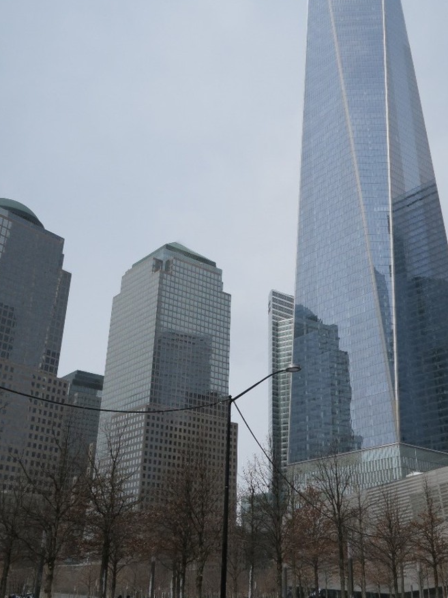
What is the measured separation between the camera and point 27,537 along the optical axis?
62417 millimetres

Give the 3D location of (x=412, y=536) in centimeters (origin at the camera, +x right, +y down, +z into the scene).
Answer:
(2140, 2697, 7395)

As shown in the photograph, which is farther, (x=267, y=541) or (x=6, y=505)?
(x=6, y=505)

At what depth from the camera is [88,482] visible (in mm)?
40307

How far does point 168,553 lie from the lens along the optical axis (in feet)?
209

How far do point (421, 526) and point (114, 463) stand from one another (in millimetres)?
29412

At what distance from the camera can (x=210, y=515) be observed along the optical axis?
7405 centimetres

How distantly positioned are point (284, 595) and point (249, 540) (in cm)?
1902

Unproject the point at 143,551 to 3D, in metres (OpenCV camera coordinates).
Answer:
(-7.26, 23.18, 61.58)

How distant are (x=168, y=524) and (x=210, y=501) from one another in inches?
146

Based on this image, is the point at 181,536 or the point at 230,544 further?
the point at 230,544

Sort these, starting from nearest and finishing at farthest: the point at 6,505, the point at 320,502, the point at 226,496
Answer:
1. the point at 226,496
2. the point at 320,502
3. the point at 6,505

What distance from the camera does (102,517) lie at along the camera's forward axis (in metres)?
42.9

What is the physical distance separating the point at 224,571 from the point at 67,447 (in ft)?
79.4

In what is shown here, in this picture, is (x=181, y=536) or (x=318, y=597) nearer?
(x=181, y=536)

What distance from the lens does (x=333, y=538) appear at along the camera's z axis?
190 feet

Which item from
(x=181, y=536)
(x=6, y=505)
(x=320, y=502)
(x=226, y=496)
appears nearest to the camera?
(x=226, y=496)

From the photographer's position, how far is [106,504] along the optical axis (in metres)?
38.7

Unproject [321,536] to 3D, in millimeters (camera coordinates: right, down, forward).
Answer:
(8087, 19548, 54111)

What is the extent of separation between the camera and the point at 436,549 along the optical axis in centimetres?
6147

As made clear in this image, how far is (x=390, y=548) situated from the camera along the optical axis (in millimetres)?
56018

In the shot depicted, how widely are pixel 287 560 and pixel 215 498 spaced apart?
8.38m

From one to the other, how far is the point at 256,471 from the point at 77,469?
55.1ft
